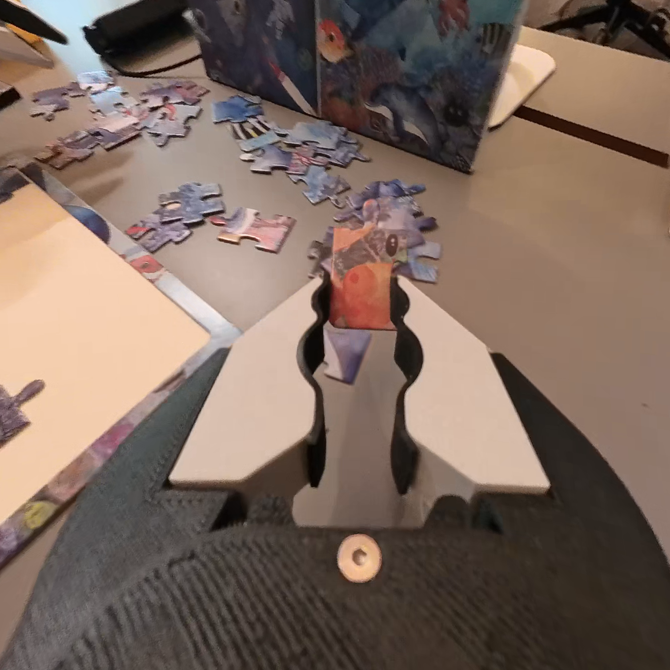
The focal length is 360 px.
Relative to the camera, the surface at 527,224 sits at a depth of 24.0 cm.
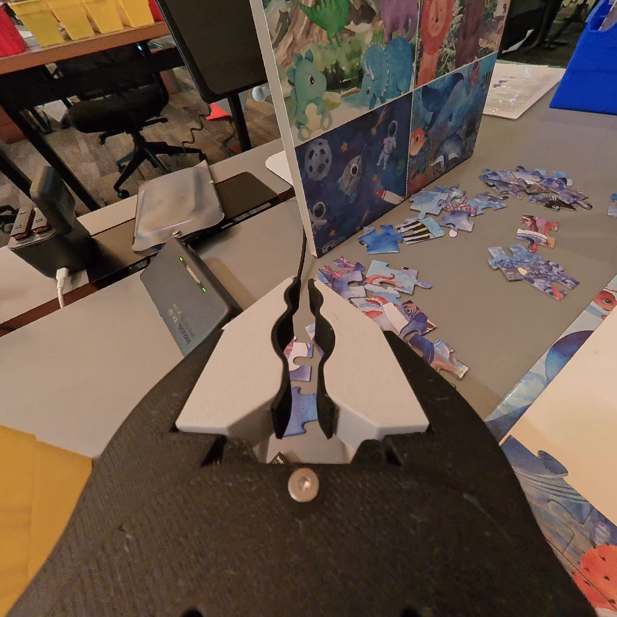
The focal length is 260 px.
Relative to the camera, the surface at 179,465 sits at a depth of 5.7 cm.
